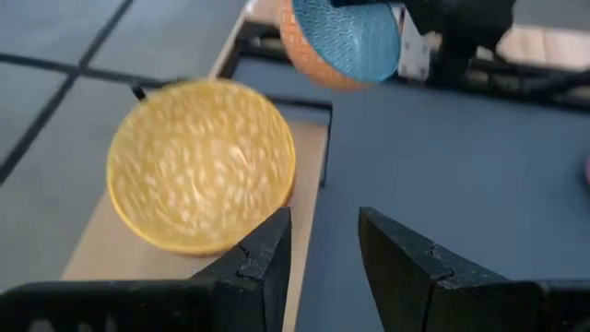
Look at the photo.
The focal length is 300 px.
> lateral offset of the yellow bowl at pixel (201, 164) from the gripper fingers in centimeters? Roughly is fine. Just the number. Positive means right.
-8
> What's the camera's distance to the yellow bowl at pixel (201, 164) in centimeters? Roughly is fine. Just the number.
22
